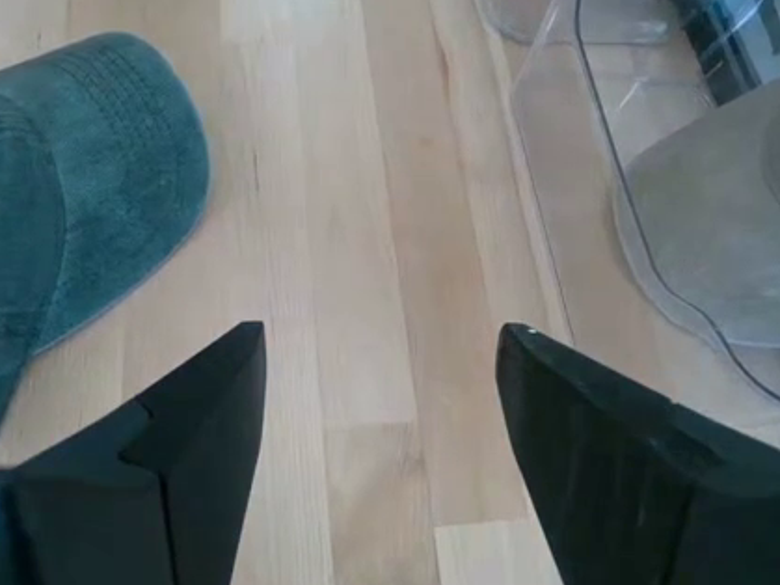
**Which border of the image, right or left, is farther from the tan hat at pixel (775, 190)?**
left

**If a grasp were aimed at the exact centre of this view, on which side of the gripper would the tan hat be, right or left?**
right

